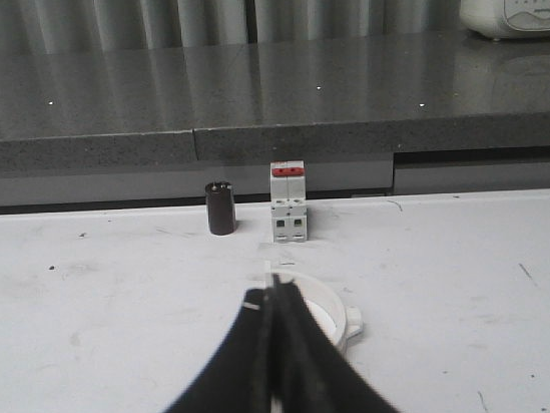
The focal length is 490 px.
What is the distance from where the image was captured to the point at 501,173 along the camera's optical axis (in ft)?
1.91

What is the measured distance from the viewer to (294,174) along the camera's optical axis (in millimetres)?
492

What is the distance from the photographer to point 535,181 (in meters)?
0.59

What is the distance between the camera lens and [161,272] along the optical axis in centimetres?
47.5

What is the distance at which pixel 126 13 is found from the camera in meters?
1.11

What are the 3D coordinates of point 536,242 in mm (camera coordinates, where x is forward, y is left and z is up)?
(484, -251, -34)

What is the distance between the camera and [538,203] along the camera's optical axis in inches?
21.66

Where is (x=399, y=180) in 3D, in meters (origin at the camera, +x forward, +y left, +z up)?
(0.589, -0.147, 0.031)

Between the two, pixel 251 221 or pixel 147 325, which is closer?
pixel 147 325

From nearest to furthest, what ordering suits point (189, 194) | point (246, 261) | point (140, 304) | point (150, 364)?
point (150, 364) → point (140, 304) → point (246, 261) → point (189, 194)

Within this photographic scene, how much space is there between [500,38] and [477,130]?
0.46 meters

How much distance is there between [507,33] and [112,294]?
80.5 centimetres

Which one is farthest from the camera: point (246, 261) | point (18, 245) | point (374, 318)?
point (18, 245)

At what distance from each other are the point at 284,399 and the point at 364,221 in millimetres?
463

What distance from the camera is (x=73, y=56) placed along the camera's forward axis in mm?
1070

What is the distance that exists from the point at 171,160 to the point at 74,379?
273mm

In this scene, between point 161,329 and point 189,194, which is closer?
point 161,329

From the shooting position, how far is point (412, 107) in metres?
0.57

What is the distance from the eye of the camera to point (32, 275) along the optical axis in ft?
1.58

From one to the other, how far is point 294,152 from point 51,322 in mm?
300

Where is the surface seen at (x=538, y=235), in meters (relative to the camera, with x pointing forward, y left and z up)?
(0.494, -0.258, -0.028)

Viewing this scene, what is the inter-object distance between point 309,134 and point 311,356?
1.571 feet
